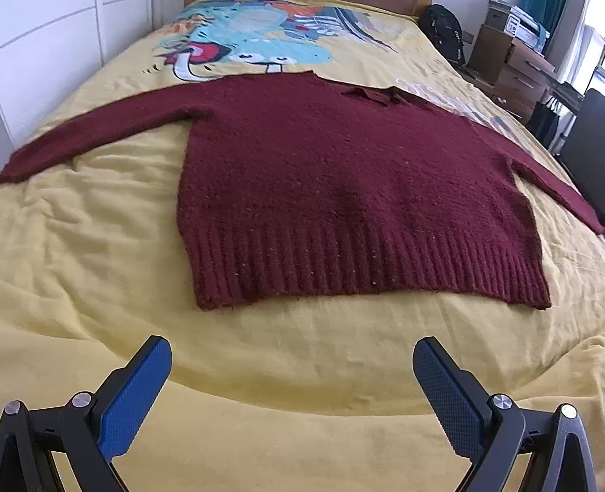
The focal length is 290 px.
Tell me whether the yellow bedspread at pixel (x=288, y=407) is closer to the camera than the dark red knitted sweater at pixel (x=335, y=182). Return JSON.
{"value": true}

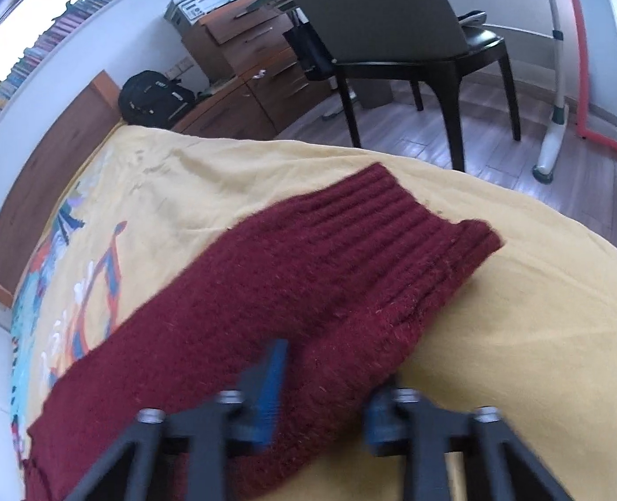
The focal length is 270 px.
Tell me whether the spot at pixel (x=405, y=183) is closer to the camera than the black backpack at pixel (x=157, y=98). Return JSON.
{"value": true}

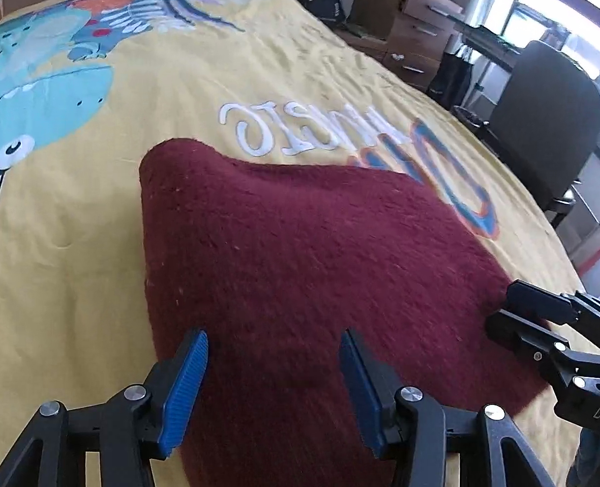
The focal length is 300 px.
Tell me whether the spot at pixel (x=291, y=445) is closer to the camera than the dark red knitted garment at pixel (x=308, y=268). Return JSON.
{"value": true}

